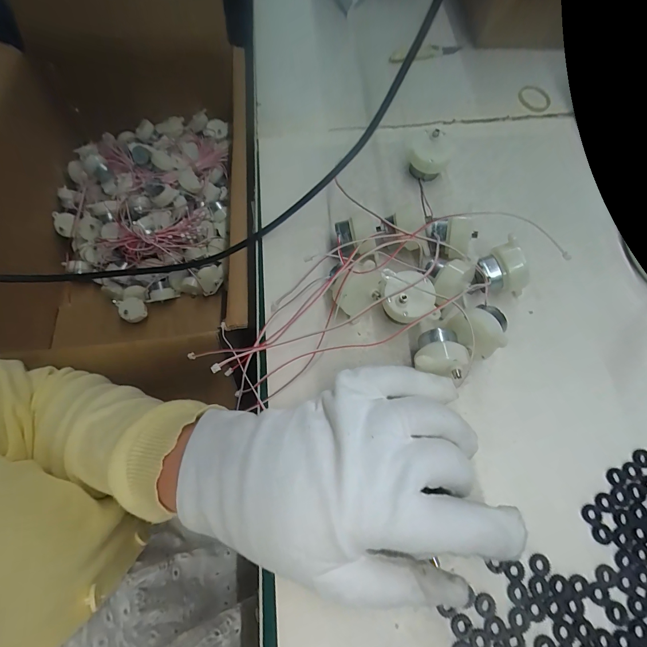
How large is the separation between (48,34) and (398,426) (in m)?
0.607

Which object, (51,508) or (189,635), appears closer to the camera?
(51,508)

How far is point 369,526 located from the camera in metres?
0.144

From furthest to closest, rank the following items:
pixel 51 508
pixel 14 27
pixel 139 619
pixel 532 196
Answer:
pixel 14 27
pixel 532 196
pixel 139 619
pixel 51 508

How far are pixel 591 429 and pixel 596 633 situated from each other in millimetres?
104

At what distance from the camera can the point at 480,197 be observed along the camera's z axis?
0.897ft

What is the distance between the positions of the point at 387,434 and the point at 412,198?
19.3 cm

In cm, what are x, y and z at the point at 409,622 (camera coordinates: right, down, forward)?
(4.4, 15.4, 17.7)

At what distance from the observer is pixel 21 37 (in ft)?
1.483

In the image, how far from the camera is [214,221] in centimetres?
47.8

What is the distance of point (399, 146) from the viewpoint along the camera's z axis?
295 millimetres

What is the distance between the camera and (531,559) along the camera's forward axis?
187mm

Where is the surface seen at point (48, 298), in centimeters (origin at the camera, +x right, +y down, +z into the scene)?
(-37.0, -3.4, 46.0)

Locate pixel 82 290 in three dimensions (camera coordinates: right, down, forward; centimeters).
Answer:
(-33.0, -4.6, 46.8)

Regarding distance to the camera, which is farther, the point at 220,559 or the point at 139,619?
the point at 220,559

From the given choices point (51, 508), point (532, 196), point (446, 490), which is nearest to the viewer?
point (446, 490)

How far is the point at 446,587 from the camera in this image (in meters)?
0.157

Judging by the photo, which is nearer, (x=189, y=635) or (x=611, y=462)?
(x=611, y=462)

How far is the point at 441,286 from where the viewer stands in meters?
0.218

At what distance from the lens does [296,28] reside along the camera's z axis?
0.299 m

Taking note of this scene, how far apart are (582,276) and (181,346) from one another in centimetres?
32.3

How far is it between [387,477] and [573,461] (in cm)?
13.4
